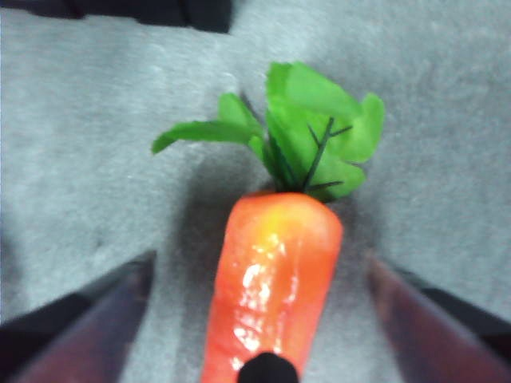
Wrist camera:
horizontal and vertical fingertip correction for the carrot at x=283, y=239:
Right 0.6 centimetres and up 2.0 centimetres.
